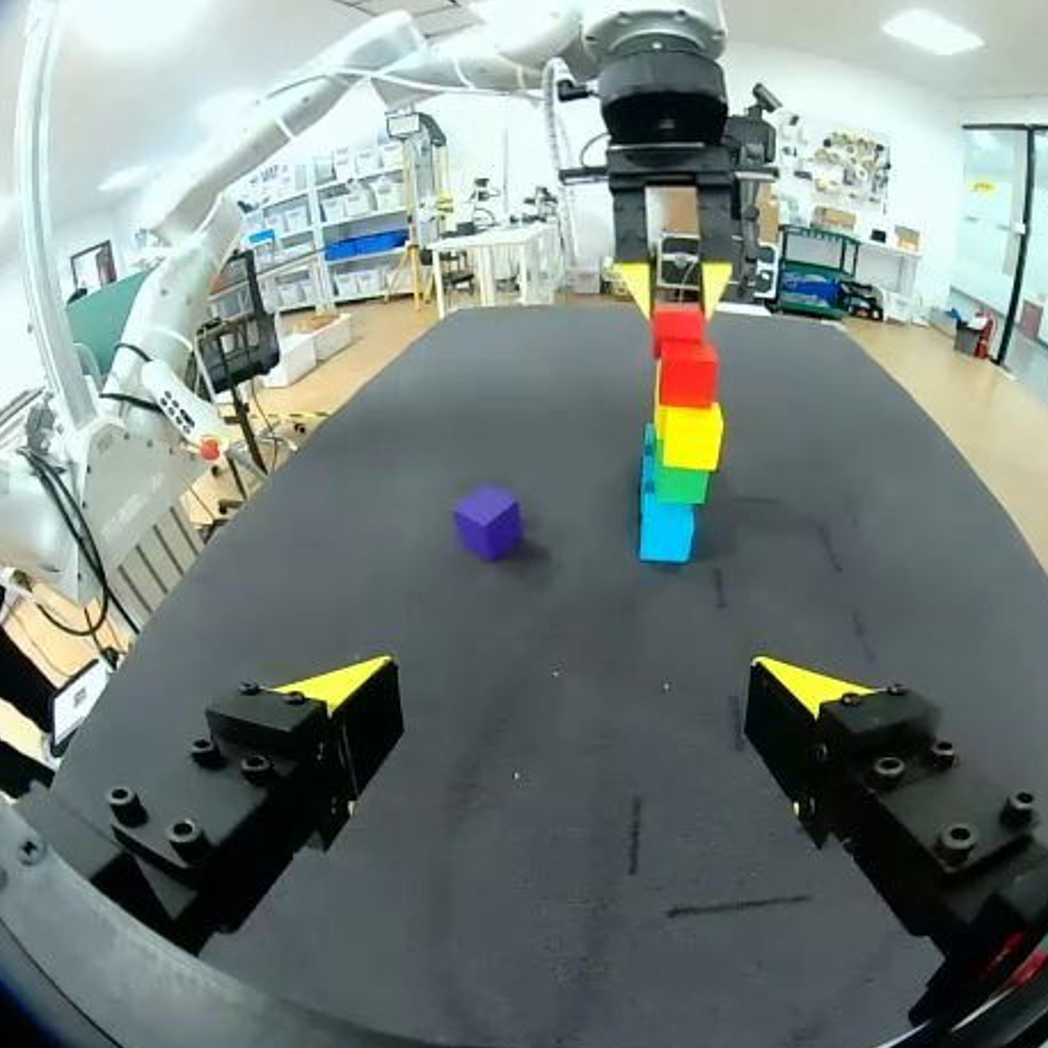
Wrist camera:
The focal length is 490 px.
Input: Is the small purple cube near [488, 518] small enough across to fit a 1 inch opening?
Output: No
Input: Can I get the width of the yellow cube near [692, 433]?
Output: 1.3 inches
Input: Distance, the yellow cube near [692, 433] to the small purple cube near [488, 518]?
Output: 5.0 inches
